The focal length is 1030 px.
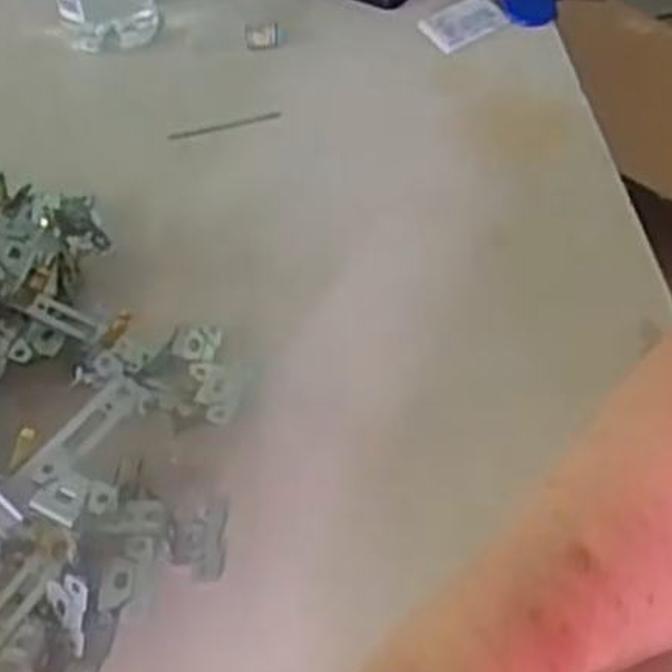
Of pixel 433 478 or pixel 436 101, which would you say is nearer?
pixel 433 478

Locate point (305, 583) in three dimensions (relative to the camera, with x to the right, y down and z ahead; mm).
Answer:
(-12, 96, 404)

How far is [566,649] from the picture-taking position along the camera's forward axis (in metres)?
0.294

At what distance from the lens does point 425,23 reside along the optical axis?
0.620m

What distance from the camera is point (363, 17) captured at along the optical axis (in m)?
0.635

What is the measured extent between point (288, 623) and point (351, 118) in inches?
11.26

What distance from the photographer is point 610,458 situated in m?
0.333

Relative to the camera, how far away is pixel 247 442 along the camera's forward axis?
17.30 inches

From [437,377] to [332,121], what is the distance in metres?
0.174

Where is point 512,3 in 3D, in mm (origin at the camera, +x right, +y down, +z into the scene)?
(109, -204, 627)

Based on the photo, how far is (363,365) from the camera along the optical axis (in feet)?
1.523

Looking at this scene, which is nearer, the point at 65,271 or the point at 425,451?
the point at 425,451

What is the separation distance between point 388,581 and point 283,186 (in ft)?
0.715

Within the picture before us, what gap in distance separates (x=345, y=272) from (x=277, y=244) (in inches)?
1.50

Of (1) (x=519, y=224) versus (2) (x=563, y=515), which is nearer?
(2) (x=563, y=515)

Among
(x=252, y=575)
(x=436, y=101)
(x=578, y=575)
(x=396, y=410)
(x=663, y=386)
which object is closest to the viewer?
(x=578, y=575)

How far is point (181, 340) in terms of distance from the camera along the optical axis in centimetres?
45.4

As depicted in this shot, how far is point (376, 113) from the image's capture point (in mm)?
560

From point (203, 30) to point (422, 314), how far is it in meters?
0.255

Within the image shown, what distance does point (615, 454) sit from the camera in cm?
33.4

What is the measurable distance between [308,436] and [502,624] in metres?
0.171

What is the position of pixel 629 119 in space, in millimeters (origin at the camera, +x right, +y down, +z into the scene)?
(416, -306, 1436)

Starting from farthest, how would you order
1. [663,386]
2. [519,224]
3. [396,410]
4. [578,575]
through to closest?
[519,224], [396,410], [663,386], [578,575]
